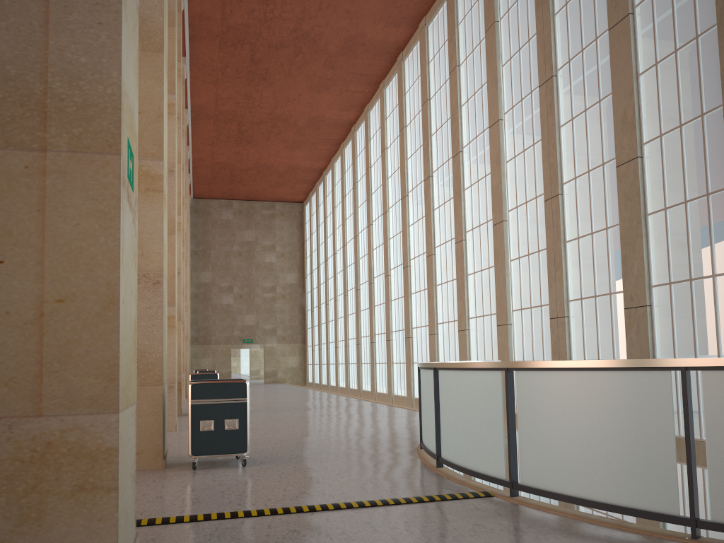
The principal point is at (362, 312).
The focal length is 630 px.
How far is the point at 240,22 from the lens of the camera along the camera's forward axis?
1120 inches

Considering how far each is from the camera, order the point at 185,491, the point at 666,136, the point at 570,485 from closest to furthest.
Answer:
the point at 570,485
the point at 185,491
the point at 666,136

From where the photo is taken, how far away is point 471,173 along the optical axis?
2386 centimetres

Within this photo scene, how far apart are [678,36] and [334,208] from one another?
34.6 m

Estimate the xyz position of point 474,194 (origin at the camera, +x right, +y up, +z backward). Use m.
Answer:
(4.25, 4.47, -23.60)

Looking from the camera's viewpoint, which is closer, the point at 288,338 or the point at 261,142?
the point at 261,142

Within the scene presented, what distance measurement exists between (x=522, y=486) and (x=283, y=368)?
52.1 meters

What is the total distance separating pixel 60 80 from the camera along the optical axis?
4.98 m

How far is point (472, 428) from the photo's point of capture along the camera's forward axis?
9.05 m

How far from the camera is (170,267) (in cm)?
1781

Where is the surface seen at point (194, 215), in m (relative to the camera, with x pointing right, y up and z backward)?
(-15.53, 8.96, -58.11)

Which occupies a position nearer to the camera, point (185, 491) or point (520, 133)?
point (185, 491)

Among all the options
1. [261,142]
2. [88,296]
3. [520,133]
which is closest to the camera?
[88,296]

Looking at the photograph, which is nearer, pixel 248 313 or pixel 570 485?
pixel 570 485

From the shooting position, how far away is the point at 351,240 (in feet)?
139

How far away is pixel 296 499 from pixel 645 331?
9.79 meters

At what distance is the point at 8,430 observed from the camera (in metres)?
4.68

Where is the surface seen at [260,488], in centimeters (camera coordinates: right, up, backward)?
(-149, -258, -917)

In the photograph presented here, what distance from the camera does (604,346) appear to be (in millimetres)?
16089

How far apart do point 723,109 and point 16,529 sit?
44.3ft

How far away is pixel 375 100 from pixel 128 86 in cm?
3264

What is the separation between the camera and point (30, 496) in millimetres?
4685

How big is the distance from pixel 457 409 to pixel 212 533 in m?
4.25
